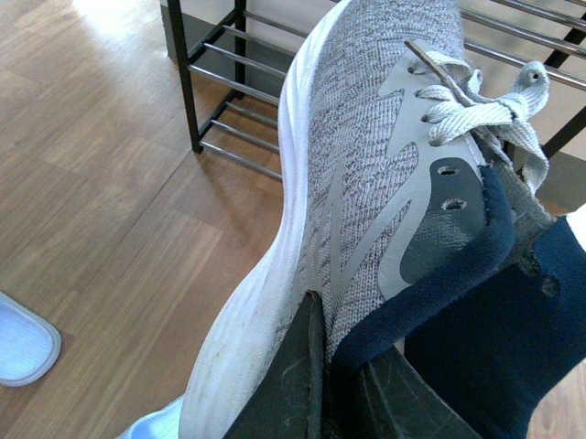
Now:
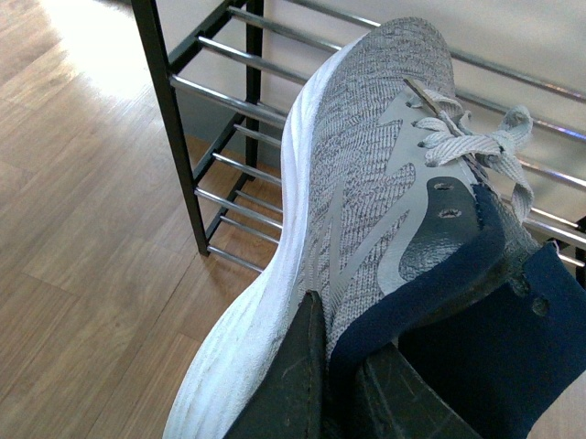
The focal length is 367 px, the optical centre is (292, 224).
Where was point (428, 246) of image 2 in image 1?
on the gripper
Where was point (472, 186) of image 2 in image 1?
on the gripper
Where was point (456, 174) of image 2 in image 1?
moved
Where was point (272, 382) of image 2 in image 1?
on the gripper
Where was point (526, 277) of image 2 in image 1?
on the gripper
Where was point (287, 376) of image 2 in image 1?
on the gripper
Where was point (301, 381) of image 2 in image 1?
on the gripper
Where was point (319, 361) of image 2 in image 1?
on the gripper
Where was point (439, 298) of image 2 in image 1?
on the gripper
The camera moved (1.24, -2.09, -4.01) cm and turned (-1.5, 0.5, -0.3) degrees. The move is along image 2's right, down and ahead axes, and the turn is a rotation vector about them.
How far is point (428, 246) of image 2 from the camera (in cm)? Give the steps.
Match in image 1: it moves with the camera, so can't triangulate
Depth ≈ 8.2 cm
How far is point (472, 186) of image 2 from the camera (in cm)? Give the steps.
Match in image 1: it moves with the camera, so can't triangulate
Depth ≈ 9.9 cm
